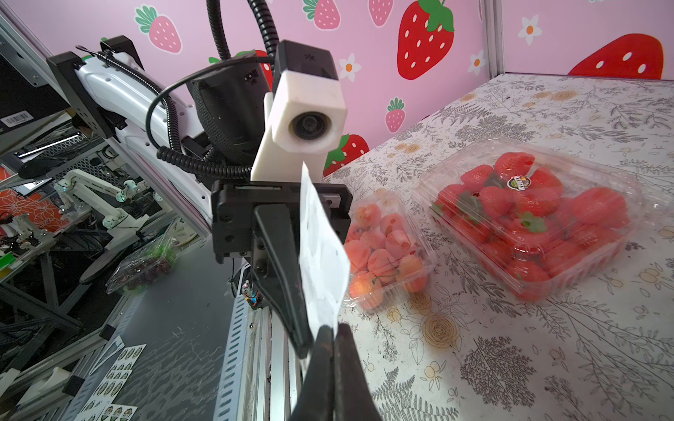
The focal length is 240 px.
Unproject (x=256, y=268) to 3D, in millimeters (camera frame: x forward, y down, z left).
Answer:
(158, 39, 51)

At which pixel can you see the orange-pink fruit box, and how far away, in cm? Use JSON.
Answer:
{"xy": [386, 252], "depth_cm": 31.9}

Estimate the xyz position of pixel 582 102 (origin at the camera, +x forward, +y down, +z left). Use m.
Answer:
(0.448, -0.185, -0.477)

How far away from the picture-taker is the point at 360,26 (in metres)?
0.621

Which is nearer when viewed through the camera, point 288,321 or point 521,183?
point 288,321

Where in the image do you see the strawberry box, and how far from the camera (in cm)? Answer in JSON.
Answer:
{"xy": [528, 215], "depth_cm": 26.3}

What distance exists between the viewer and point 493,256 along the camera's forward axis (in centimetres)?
25.2

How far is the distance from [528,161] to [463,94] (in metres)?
0.588

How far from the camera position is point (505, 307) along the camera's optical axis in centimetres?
26.6

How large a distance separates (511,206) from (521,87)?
0.479 metres

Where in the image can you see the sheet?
(321,255)

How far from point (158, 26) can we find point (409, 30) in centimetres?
61.8

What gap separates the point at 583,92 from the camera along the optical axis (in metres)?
0.466

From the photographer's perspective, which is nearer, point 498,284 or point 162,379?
point 498,284

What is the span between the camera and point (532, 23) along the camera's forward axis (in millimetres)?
583

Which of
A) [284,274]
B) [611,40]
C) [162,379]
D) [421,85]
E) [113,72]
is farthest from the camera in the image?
[421,85]

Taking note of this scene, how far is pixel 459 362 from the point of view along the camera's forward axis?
0.248 m

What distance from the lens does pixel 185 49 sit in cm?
55.4

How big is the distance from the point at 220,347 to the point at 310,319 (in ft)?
1.279

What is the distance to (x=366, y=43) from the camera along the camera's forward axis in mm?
641
